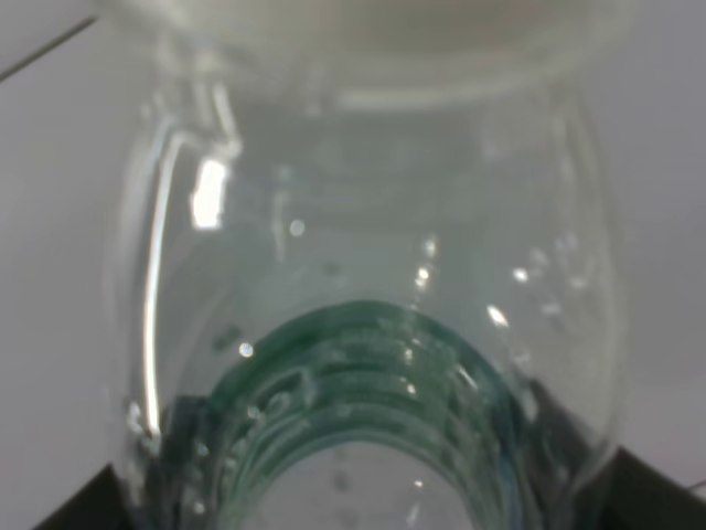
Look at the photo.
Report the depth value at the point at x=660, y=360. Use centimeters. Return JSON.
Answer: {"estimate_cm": 41.2}
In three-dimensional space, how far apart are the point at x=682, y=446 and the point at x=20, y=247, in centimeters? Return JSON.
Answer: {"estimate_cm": 41.8}
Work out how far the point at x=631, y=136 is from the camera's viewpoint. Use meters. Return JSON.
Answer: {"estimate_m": 0.376}
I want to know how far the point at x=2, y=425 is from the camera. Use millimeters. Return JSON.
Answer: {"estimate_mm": 383}
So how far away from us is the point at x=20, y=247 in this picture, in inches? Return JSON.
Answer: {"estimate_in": 14.6}
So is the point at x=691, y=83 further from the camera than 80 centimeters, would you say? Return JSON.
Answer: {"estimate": false}
